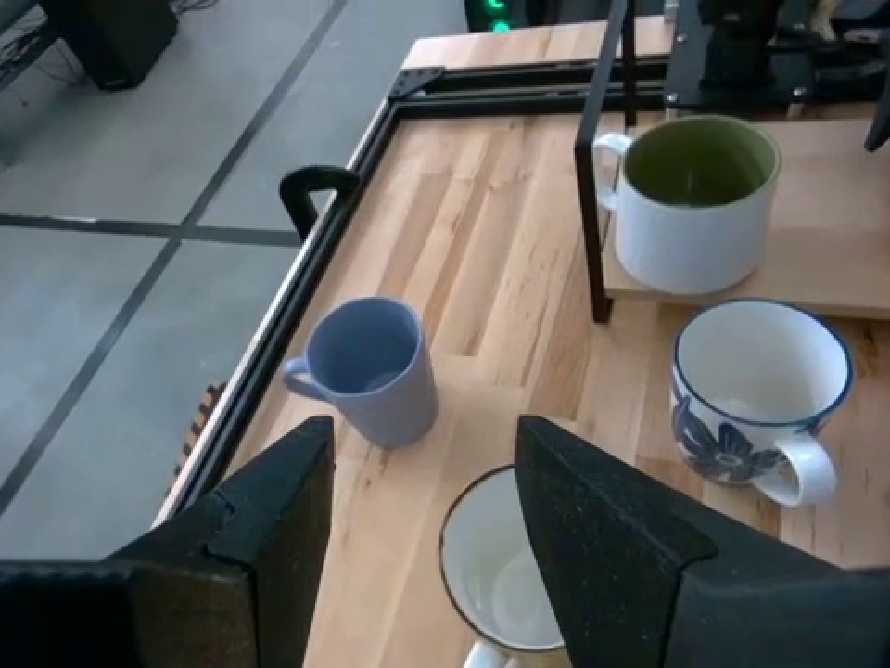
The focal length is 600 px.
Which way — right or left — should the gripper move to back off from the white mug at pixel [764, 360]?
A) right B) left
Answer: B) left
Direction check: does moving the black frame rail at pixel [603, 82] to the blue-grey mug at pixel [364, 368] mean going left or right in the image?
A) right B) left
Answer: B) left
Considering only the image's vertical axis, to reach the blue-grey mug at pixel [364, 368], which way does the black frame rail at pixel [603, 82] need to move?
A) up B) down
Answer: B) down
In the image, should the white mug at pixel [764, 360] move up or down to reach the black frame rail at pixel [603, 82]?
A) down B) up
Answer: B) up
